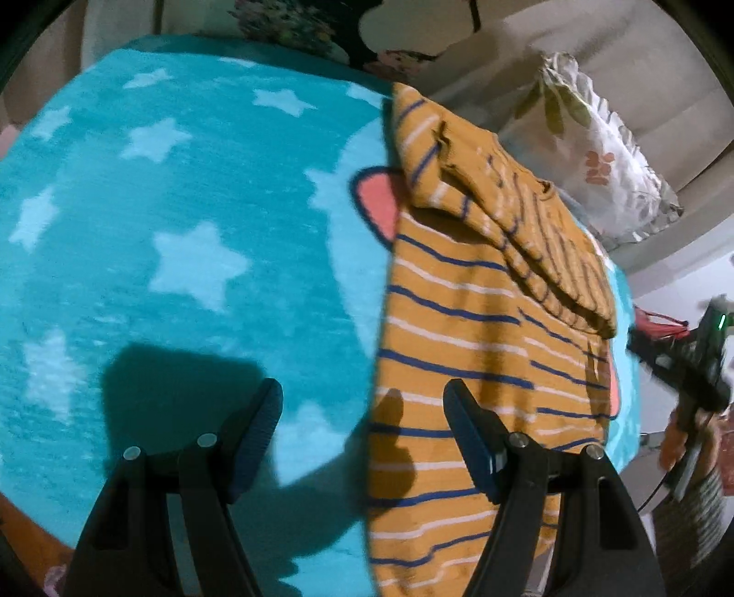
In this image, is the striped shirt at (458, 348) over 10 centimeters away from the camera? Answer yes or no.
yes
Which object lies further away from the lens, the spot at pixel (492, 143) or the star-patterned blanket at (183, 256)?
the spot at pixel (492, 143)
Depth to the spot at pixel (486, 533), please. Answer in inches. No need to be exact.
approx. 5 inches
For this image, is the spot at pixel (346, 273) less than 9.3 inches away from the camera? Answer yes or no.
yes
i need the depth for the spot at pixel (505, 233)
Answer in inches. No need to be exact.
approx. 8 inches
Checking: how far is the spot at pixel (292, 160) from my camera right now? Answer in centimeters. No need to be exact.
approx. 17 centimeters
